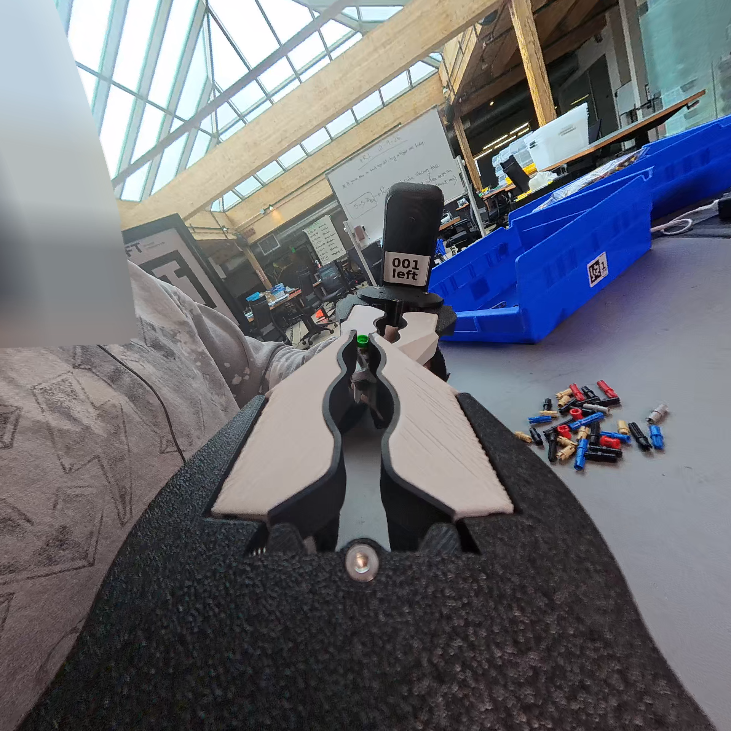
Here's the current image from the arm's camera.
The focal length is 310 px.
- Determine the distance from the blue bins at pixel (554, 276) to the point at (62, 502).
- Around 45.0 cm.
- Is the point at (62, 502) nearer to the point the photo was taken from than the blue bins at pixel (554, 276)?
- Yes.
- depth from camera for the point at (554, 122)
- Around 352.6 cm.
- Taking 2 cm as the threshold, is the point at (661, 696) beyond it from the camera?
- Yes.
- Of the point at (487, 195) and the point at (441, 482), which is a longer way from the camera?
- The point at (487, 195).
